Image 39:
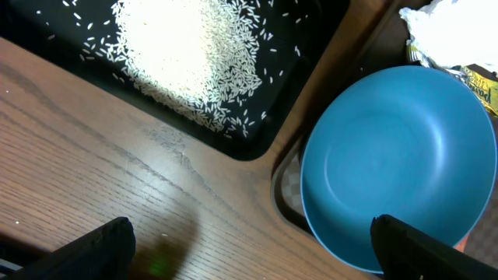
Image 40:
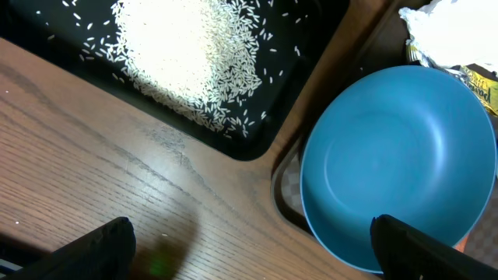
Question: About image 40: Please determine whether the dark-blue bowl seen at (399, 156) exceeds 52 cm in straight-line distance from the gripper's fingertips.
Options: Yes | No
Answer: No

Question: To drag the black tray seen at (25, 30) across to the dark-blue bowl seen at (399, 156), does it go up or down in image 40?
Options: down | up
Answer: down

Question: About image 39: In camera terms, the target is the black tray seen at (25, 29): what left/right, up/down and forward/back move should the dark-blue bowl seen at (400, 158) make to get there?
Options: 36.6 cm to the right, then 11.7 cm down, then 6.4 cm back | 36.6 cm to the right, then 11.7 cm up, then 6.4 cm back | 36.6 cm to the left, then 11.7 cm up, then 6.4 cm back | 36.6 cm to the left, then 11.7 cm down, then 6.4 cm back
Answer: 36.6 cm to the left, then 11.7 cm up, then 6.4 cm back

